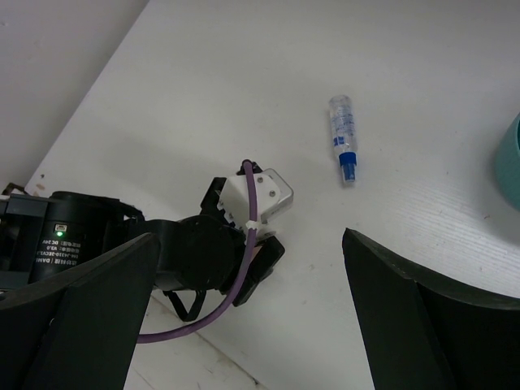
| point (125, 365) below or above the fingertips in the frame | Below |
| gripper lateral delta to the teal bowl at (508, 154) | Right: 0.26 metres |
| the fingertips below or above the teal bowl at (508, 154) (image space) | Below |
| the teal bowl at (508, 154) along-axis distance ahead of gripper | 0.17 metres |
